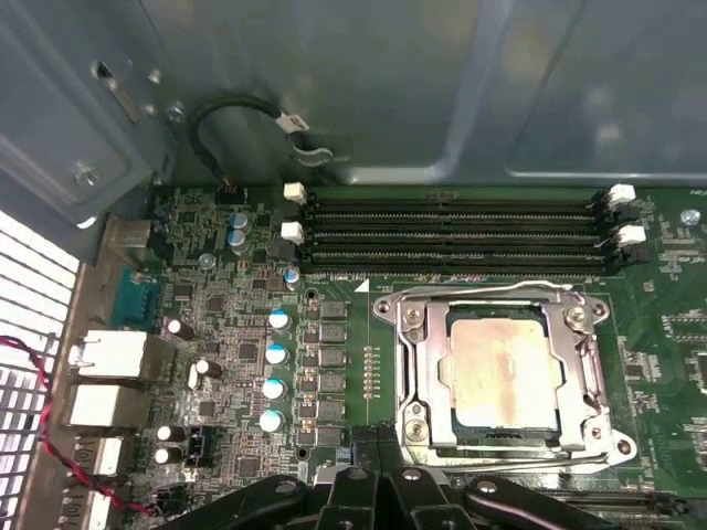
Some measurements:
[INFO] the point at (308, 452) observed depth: 7 inches
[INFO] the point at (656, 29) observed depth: 5 inches
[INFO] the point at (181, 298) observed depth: 8 inches
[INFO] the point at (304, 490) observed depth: 4 inches
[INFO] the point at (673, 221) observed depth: 8 inches
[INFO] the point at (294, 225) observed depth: 7 inches
